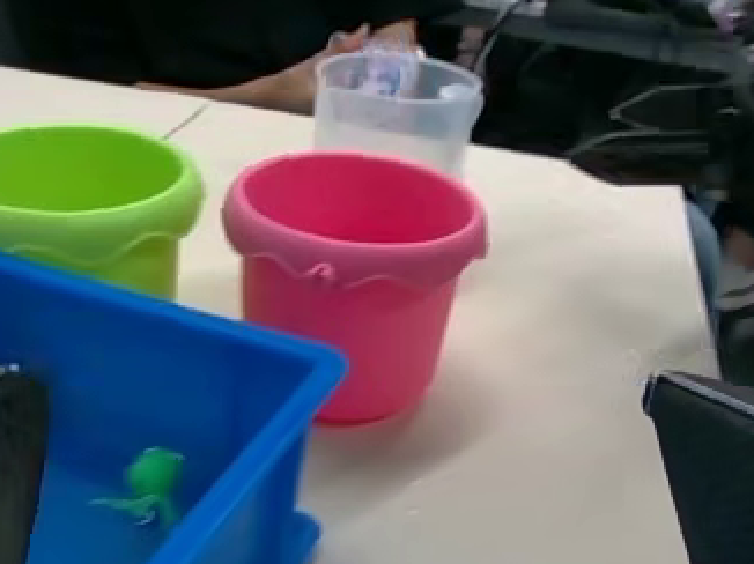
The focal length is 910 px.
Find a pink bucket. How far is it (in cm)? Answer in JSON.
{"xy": [322, 246], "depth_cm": 34.7}
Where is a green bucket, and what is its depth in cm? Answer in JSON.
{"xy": [82, 227], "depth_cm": 35.3}
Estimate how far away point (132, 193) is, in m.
0.44
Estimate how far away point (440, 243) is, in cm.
35.6
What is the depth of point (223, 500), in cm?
23.9
